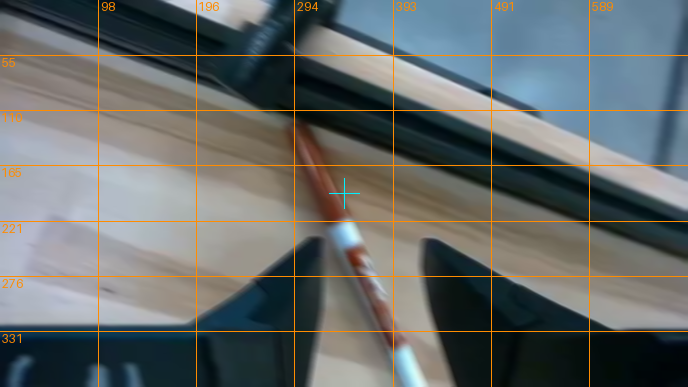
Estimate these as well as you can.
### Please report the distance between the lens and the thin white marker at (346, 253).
0.143 meters

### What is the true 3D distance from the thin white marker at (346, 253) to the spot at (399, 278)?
0.031 meters

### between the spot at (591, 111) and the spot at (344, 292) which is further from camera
The spot at (591, 111)

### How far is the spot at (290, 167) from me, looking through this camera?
0.151 meters

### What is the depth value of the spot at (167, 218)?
0.140 meters

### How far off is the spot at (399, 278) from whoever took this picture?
0.158 meters

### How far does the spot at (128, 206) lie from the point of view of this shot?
0.138 meters

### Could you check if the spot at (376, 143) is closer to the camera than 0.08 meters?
No

